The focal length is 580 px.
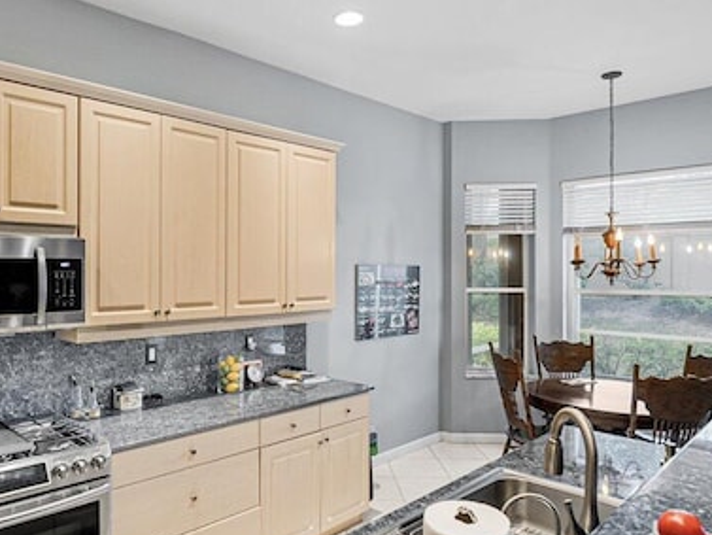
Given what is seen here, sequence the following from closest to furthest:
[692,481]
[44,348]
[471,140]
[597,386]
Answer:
1. [692,481]
2. [44,348]
3. [597,386]
4. [471,140]

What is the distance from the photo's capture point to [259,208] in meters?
3.40

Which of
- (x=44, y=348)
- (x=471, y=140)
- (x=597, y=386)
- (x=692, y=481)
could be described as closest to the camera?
(x=692, y=481)

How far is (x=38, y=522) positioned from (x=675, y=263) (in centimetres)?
495

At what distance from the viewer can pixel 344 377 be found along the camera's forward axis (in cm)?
453

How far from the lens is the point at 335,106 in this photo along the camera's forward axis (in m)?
4.45

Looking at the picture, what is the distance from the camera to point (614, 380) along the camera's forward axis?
4.89 metres

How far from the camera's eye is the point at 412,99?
189 inches

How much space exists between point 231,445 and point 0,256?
4.64 feet

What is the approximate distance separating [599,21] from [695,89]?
1.91m

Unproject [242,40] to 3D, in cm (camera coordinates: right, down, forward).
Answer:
(-71, -141, 346)

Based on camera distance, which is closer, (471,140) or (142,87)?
(142,87)

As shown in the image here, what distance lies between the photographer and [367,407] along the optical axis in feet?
12.5

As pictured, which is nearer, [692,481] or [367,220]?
[692,481]

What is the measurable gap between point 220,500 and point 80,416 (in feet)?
2.64

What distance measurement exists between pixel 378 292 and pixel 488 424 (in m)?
1.75

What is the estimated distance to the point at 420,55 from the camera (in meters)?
3.81

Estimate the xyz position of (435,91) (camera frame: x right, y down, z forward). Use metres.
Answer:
(0.62, -1.41, 4.61)

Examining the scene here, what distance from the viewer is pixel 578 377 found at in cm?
523

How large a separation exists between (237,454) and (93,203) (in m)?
1.44

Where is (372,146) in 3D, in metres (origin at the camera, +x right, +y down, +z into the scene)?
(0.13, -1.01, 4.79)

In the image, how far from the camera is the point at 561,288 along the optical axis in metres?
5.55

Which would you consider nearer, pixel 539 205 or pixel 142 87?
pixel 142 87
